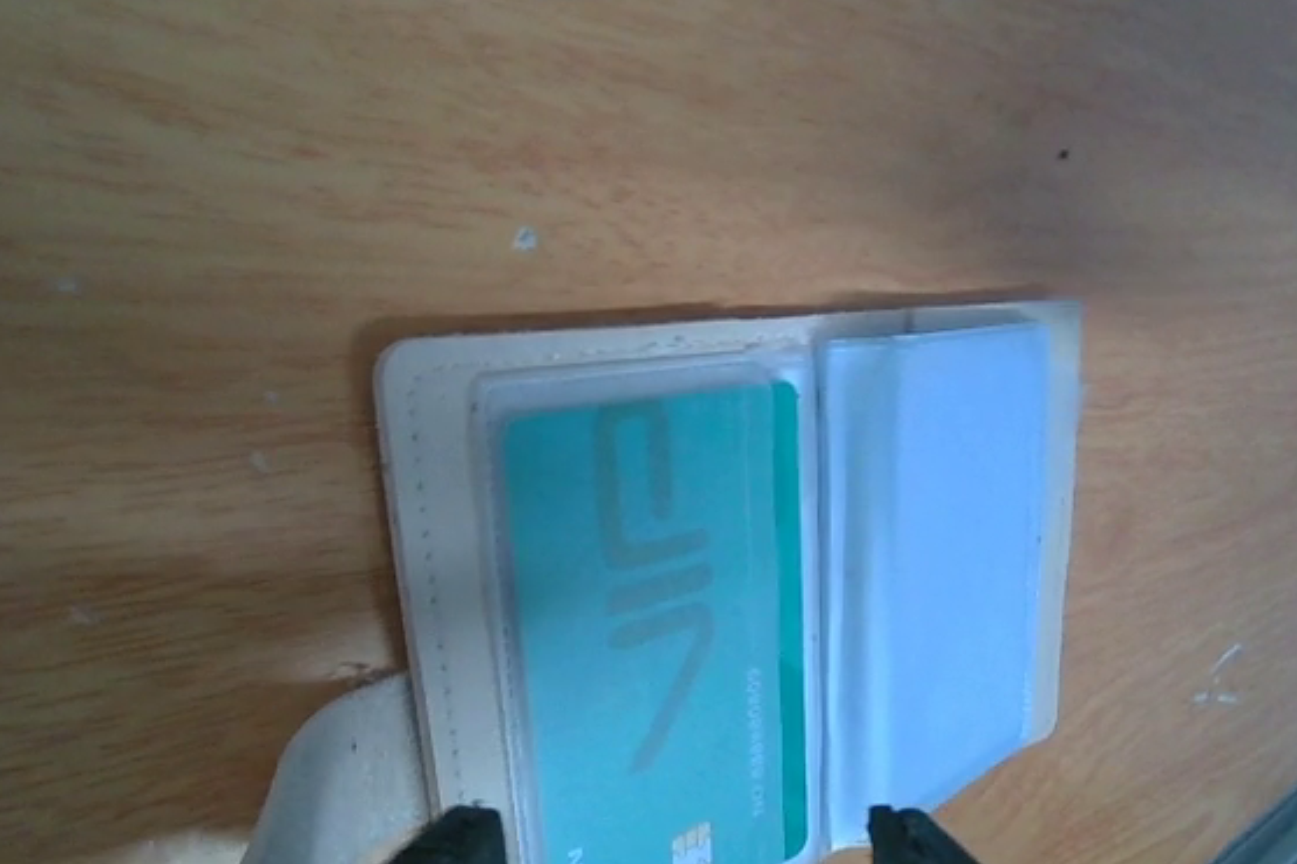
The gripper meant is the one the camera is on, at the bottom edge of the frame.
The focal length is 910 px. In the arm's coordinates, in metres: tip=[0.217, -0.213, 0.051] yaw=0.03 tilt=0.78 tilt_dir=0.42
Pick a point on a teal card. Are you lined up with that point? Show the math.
Teal card: pixel (653, 508)
Spot straight below the gripper: (496, 747)
Error right in the picture ≈ 0.026 m
Error up in the picture ≈ 0.030 m
Picture right, in the arm's axes = (cos(yaw), sin(yaw)) = (cos(0.03), sin(0.03)) = (1.000, 0.030)
Picture up, in the arm's axes = (-sin(yaw), cos(yaw)) = (-0.030, 1.000)
Move = error right × picture right + error up × picture up = 0.026 × (1.000, 0.030) + 0.030 × (-0.030, 1.000) = (0.025, 0.031) m
Target = tip + move = (0.217, -0.213) + (0.025, 0.031) = (0.242, -0.182) m
Distance to move = √(0.025² + 0.031²) = 0.040 m
Lined up (within 0.02 m)? 0.040 ≥ 0.02, so no
